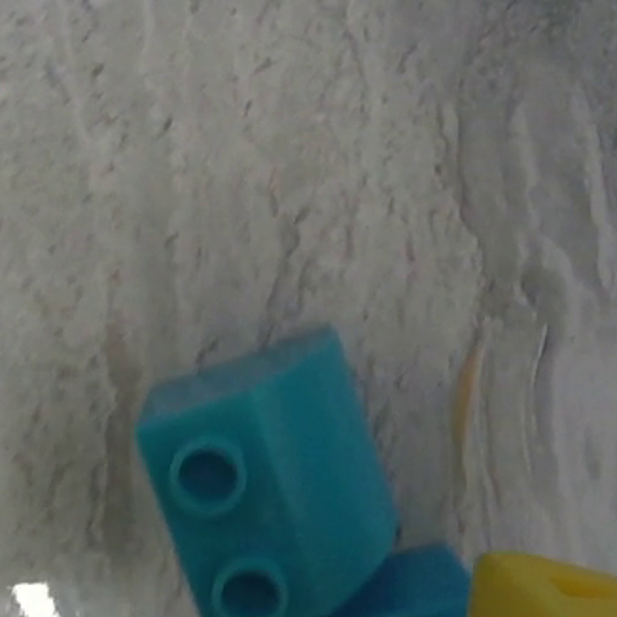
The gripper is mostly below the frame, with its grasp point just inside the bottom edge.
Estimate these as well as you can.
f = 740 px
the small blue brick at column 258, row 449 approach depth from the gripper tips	7 millimeters
